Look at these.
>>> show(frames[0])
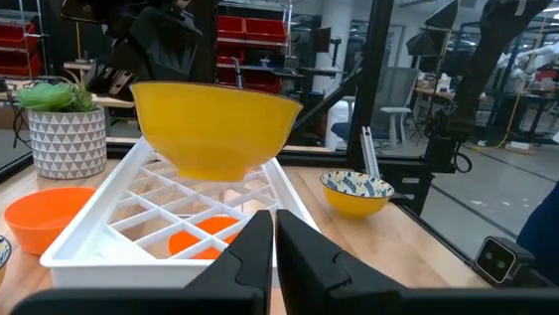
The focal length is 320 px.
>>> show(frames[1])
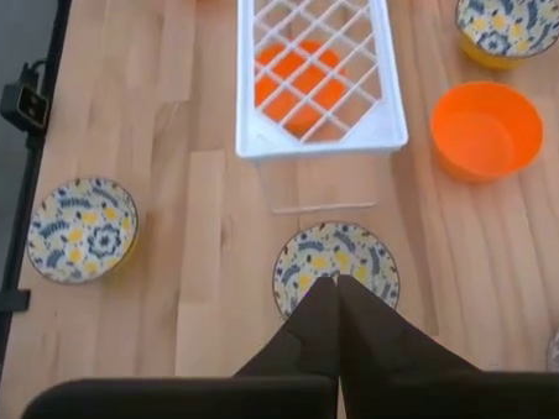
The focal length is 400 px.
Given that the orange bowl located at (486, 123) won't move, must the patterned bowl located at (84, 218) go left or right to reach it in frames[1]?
right
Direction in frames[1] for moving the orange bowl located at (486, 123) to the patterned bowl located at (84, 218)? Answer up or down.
down
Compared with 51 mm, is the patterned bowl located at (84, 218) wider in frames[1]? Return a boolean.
True
